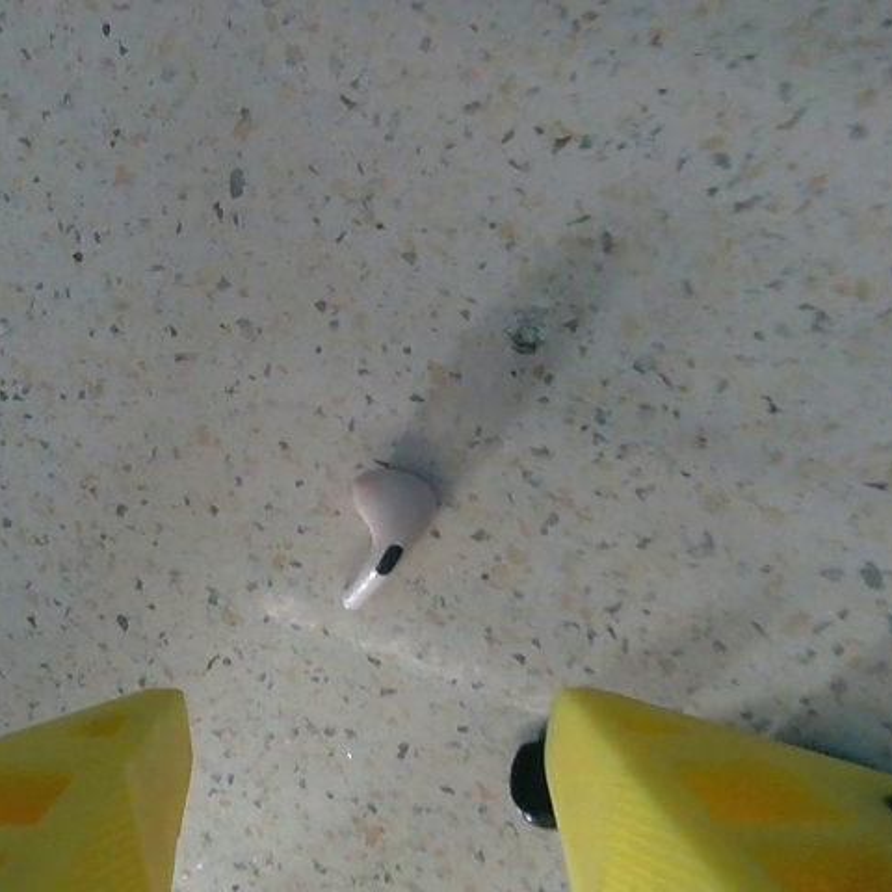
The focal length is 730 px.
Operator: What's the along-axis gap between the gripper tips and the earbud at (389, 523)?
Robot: The earbud at (389, 523) is 57 millimetres ahead.
